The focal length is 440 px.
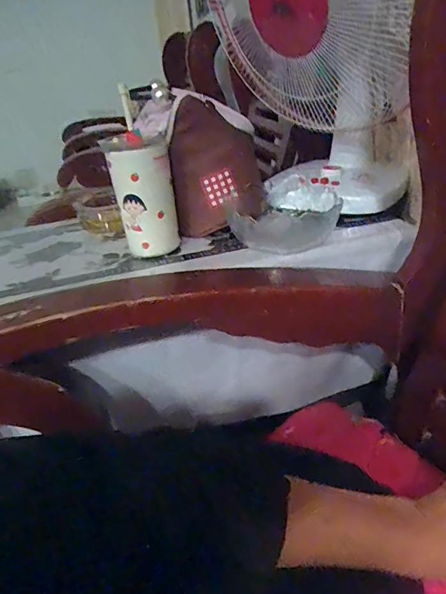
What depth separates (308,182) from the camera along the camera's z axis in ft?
2.28

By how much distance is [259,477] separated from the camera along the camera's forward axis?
35.5 cm

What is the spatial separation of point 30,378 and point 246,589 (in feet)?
0.95

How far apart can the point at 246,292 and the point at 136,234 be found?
0.22 metres

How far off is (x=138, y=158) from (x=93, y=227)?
0.809ft

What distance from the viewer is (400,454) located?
1.542 ft

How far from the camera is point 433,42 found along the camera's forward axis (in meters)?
0.42

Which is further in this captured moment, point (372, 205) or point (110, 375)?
point (372, 205)

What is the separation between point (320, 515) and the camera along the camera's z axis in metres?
0.32

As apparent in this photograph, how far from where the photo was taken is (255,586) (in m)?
0.33

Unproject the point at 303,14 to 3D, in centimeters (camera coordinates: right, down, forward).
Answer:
(13.4, -46.8, 73.4)

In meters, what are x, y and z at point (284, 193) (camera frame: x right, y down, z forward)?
(0.095, -0.162, 0.689)

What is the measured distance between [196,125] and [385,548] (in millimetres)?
545

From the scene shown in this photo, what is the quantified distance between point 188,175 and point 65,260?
22.5 centimetres

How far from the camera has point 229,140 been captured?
0.68 metres

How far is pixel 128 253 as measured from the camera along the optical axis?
660 millimetres

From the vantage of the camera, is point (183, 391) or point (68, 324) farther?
point (183, 391)

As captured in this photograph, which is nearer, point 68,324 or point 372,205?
point 68,324

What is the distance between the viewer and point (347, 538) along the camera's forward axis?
310 mm

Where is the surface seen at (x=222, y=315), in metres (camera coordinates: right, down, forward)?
(-0.001, 0.021, 0.520)

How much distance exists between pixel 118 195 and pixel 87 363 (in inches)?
9.23

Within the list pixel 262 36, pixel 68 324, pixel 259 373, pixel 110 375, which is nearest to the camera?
pixel 68 324

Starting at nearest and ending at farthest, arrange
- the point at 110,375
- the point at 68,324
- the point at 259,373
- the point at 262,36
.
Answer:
the point at 68,324, the point at 110,375, the point at 259,373, the point at 262,36
